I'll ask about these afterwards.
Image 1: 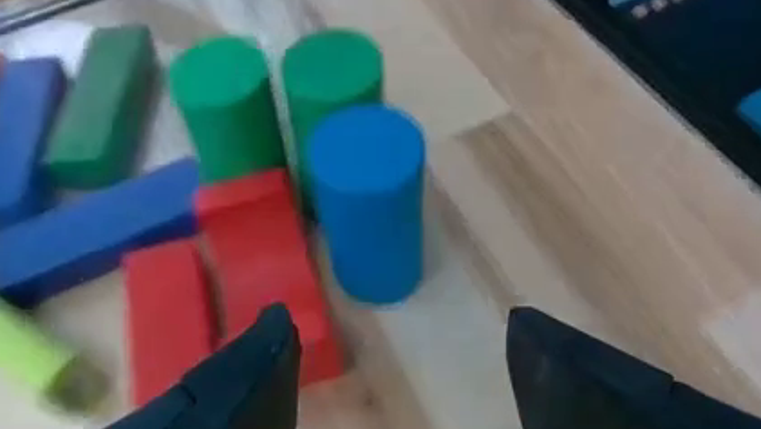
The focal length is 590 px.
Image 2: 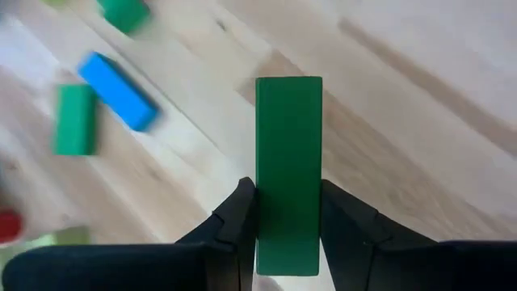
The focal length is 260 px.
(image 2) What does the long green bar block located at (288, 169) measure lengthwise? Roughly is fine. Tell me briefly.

Around 7 cm long.

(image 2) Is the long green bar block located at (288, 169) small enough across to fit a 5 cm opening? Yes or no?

Yes

